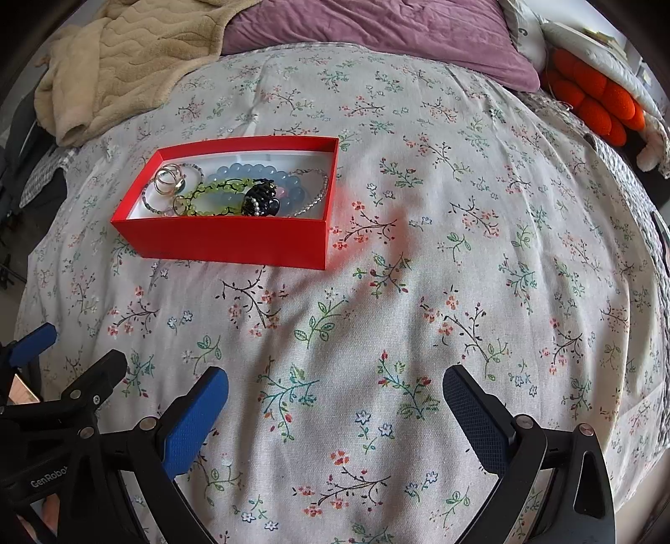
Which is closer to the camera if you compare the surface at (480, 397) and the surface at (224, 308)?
the surface at (480, 397)

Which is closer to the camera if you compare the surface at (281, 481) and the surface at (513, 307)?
the surface at (281, 481)

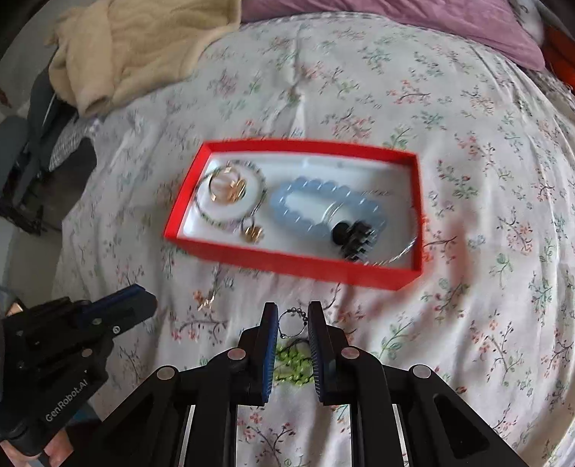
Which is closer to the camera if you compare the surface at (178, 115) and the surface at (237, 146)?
the surface at (237, 146)

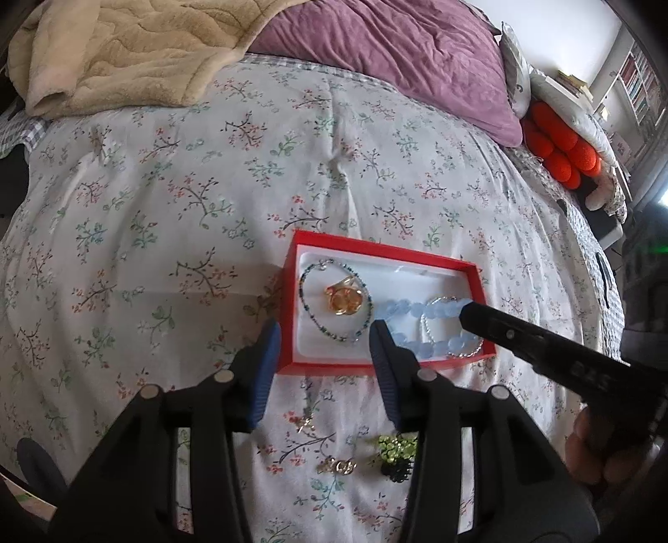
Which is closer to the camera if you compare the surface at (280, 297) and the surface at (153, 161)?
the surface at (280, 297)

